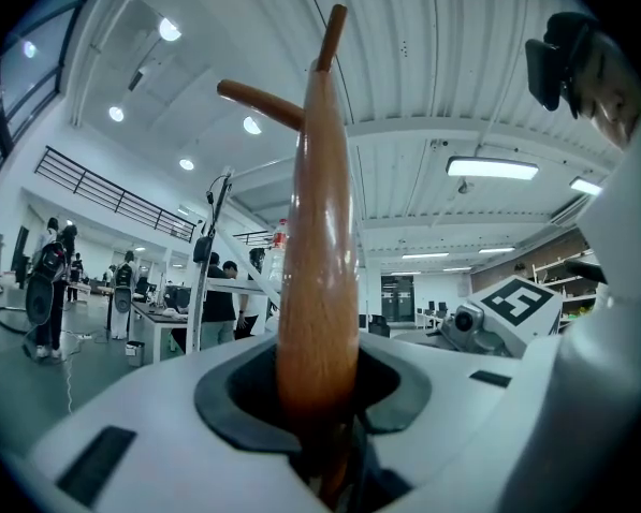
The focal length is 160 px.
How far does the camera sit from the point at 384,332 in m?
2.591

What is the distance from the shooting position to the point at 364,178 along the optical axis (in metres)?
2.059

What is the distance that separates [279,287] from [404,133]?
1.593m

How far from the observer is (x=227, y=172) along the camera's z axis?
0.677 meters

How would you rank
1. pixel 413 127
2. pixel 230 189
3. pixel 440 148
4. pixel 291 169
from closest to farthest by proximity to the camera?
pixel 291 169
pixel 230 189
pixel 413 127
pixel 440 148

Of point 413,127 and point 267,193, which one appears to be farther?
point 413,127

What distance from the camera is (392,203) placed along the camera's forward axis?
260.3cm

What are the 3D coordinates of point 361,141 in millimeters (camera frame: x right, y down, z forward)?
(381, -1045, 1271)

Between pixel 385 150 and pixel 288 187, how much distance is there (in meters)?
1.535

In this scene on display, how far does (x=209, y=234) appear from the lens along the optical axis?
574mm

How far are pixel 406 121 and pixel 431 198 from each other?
161.6 centimetres

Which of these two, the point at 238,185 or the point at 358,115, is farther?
the point at 358,115

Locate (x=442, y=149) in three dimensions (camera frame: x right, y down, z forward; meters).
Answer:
(1.397, -1.197, 1.396)

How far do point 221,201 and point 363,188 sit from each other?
2096mm

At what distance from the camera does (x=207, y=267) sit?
0.580 meters

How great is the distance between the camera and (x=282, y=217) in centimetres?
94.3

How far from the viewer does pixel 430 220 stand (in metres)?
2.862

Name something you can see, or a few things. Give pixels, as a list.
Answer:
- coat rack pole (317, 251)
